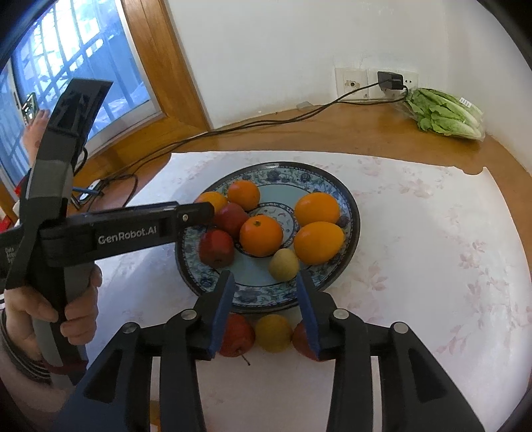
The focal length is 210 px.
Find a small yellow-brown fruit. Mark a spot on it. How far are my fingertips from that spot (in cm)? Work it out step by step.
Where the fingertips would meet: pixel (267, 279), depth ≈ 12.9 cm
Small yellow-brown fruit: pixel (283, 264), depth ≈ 14.6 cm
Forward = object depth - fingertip depth = 14.6 - 12.9 = 1.7 cm
Right of the fingertips ≈ 1.2 cm
Down from the fingertips ≈ -0.6 cm
Total distance = √(forward² + right² + down²) = √(1.7² + 1.2² + (-0.6)²) = 2.2 cm
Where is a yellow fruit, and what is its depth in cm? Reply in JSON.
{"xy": [273, 332], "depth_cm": 11.7}
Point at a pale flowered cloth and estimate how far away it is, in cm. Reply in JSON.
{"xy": [432, 265], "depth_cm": 13.2}
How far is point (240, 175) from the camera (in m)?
0.245
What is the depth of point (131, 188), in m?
0.370
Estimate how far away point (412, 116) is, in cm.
30.2
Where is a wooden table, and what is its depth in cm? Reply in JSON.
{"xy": [365, 132], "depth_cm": 31.0}
